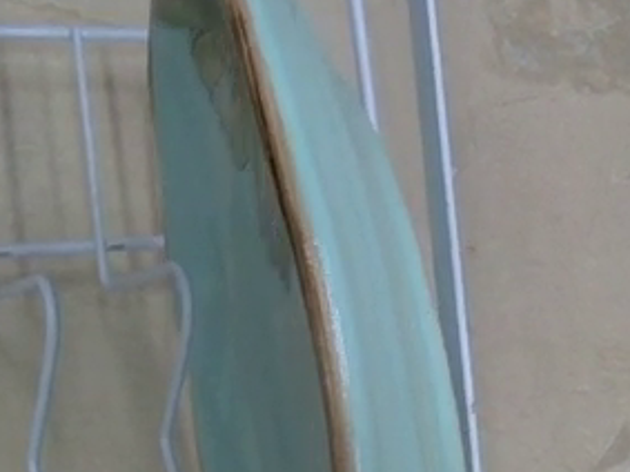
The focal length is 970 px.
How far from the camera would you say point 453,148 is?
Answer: 0.343 metres
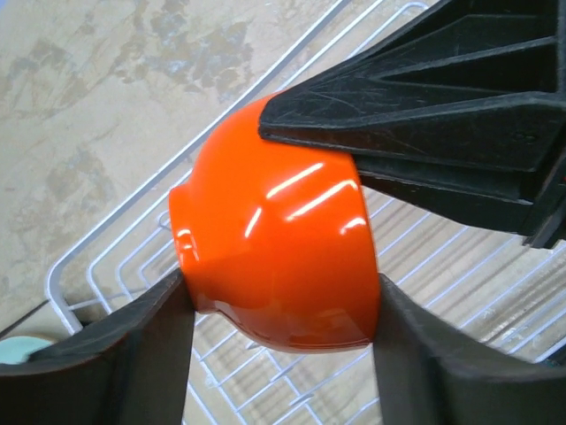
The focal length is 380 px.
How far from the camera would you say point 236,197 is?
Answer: 0.116 metres
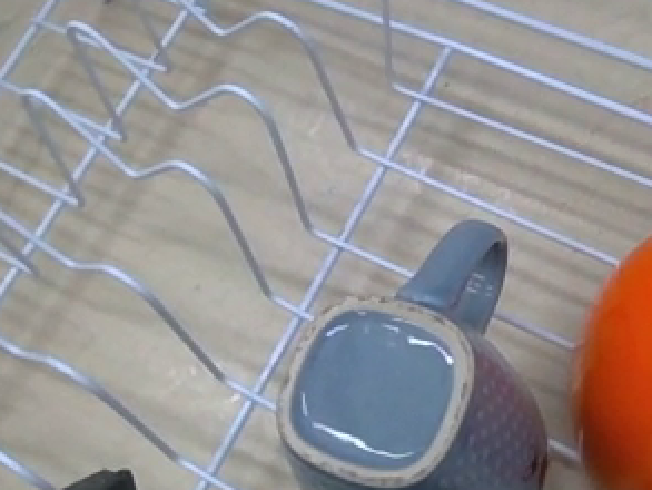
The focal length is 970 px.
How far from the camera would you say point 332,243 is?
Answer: 0.351 metres
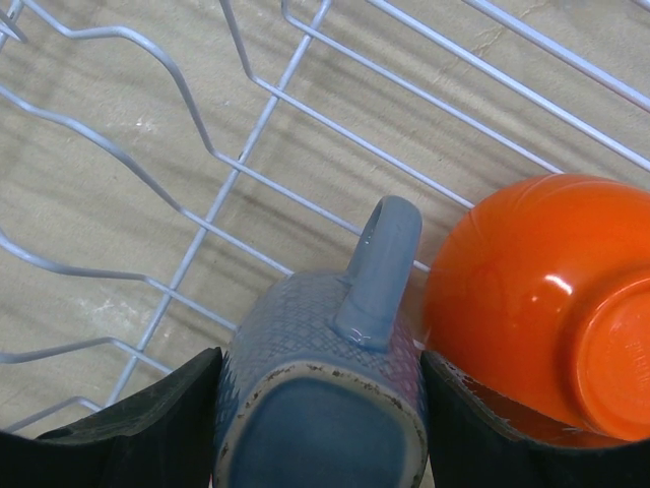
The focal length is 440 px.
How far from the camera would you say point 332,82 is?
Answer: 0.202 metres
